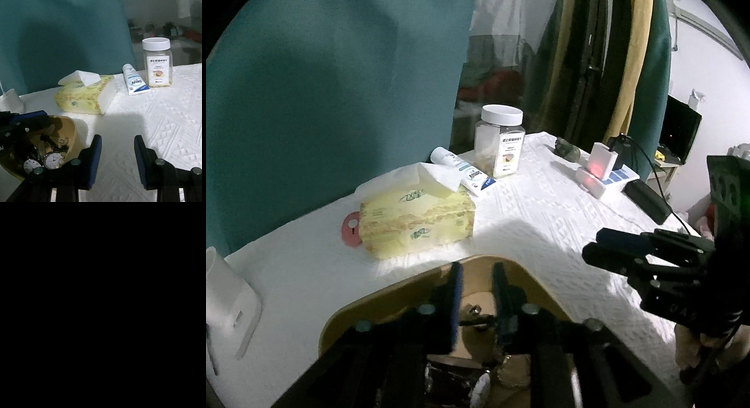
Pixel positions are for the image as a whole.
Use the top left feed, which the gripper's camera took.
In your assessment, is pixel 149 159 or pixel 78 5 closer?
pixel 149 159

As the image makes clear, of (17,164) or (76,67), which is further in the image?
(76,67)

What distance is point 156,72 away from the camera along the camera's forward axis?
10.12 inches

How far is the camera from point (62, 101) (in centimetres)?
27.4

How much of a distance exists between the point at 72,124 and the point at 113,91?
14.1cm

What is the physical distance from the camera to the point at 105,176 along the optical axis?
6.06 inches

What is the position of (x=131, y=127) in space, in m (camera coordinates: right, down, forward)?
(0.053, 0.046, 0.213)

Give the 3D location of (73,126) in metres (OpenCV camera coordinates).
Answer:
(-0.041, 0.038, 0.184)

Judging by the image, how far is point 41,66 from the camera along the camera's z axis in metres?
0.377

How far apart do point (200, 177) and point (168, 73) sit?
0.249 meters

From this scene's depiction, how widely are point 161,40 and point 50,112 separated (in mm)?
327

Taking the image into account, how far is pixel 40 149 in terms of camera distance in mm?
203

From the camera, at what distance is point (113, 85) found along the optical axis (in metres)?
0.287

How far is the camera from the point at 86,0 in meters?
0.216

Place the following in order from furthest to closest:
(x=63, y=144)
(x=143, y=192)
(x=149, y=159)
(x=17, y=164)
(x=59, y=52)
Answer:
(x=59, y=52)
(x=63, y=144)
(x=17, y=164)
(x=143, y=192)
(x=149, y=159)

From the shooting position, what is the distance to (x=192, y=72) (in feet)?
0.972

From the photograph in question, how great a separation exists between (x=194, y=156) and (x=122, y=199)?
11.7 cm
